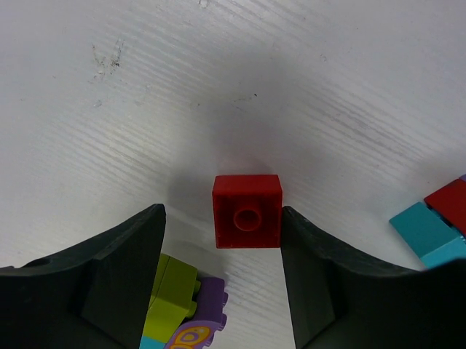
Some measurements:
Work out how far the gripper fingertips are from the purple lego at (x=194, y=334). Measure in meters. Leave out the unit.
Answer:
0.070
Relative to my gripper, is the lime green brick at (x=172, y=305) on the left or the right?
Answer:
left
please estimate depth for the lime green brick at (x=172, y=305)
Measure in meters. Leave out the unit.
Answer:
0.146
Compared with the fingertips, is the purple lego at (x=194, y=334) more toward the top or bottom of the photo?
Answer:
bottom
